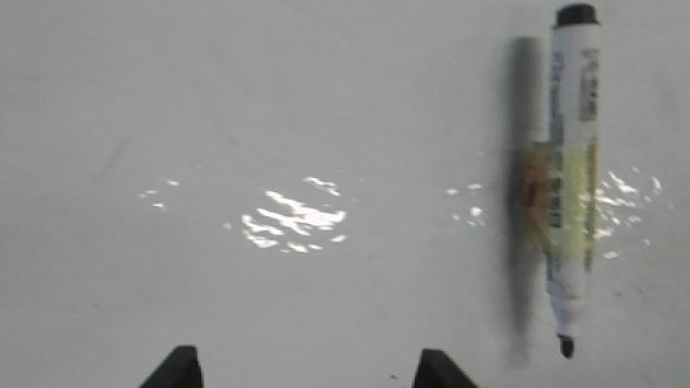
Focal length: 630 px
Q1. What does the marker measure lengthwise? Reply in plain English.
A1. Somewhere around 13.0 centimeters.

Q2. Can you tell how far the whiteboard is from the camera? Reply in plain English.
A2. Somewhere near 20.6 centimeters.

